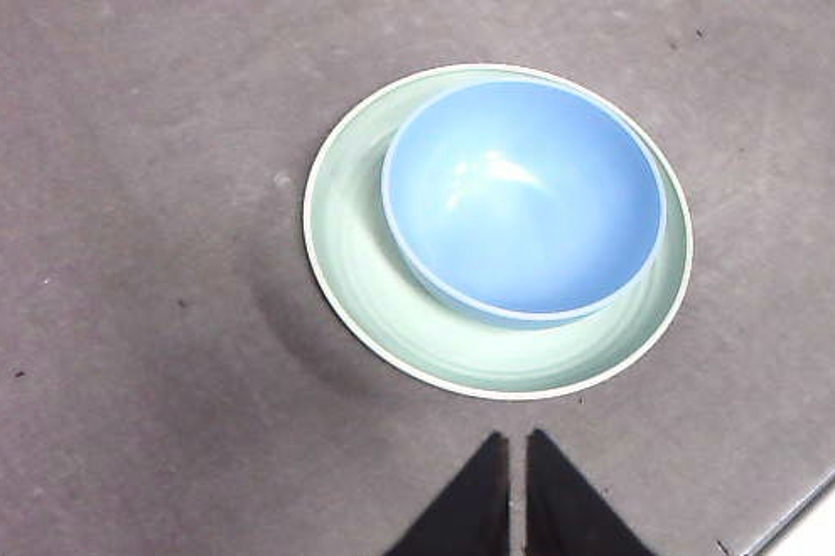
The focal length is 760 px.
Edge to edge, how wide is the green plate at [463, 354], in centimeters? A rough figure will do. 20 centimeters
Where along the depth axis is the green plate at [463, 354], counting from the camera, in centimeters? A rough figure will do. 37 centimeters
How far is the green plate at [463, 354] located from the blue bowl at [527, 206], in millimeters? 96 millimeters
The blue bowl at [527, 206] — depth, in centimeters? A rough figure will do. 42 centimeters
